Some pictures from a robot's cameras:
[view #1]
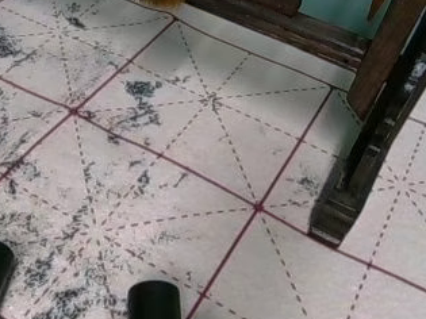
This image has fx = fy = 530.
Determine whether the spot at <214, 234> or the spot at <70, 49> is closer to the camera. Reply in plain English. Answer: I'd say the spot at <214, 234>.
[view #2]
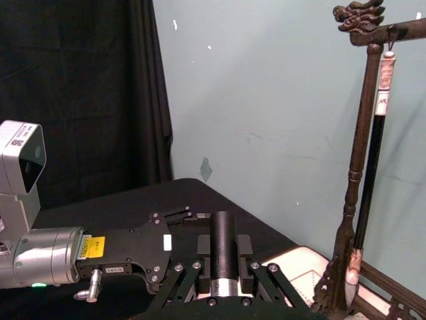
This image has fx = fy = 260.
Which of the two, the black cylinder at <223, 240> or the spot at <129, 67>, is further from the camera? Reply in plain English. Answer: the spot at <129, 67>
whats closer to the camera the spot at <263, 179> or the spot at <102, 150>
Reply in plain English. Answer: The spot at <263, 179> sits closer.
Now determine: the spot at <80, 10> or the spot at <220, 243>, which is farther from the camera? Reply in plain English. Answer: It's the spot at <80, 10>.
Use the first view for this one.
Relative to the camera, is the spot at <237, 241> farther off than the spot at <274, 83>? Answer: no
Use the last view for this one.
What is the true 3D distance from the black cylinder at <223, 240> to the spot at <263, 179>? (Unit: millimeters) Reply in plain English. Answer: Straight line: 401 millimetres.
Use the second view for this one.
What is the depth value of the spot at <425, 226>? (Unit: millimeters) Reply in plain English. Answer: Maybe 311 millimetres.
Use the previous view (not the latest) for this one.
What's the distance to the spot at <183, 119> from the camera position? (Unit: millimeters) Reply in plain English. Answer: 263 millimetres or so.
